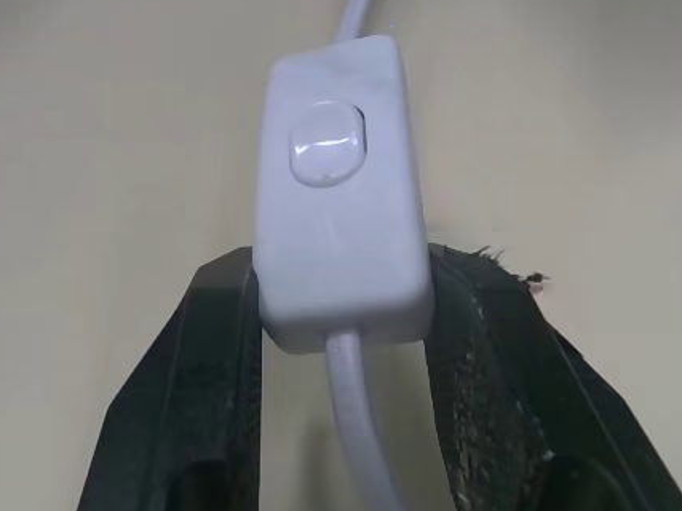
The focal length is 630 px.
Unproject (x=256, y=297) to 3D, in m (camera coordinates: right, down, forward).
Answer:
(-0.012, 0.006, 0.086)

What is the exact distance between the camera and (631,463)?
65mm

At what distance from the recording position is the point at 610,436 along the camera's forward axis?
0.067 metres

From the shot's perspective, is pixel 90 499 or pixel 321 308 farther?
pixel 321 308

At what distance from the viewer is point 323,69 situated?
4.19 inches

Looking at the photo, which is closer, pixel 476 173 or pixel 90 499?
pixel 90 499

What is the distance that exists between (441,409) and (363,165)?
1.42 inches

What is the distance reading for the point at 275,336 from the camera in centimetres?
9.0

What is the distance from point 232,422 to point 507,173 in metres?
0.099

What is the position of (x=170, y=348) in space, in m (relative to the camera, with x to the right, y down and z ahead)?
(-0.020, 0.011, 0.072)

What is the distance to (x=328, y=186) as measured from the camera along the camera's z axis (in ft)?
0.306

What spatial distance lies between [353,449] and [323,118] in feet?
0.164

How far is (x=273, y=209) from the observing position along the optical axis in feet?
0.307

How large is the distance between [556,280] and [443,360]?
0.051 metres

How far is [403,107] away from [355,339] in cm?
3.7

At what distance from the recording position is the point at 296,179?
96mm

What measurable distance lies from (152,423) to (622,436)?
0.048 meters

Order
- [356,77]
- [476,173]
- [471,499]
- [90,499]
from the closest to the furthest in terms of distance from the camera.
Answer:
[90,499]
[471,499]
[356,77]
[476,173]

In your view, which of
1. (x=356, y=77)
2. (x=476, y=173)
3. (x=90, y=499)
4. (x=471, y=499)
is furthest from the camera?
(x=476, y=173)

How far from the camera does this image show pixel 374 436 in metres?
0.087

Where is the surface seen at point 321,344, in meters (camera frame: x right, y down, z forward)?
(-0.003, 0.013, 0.092)

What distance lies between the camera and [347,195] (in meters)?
0.091
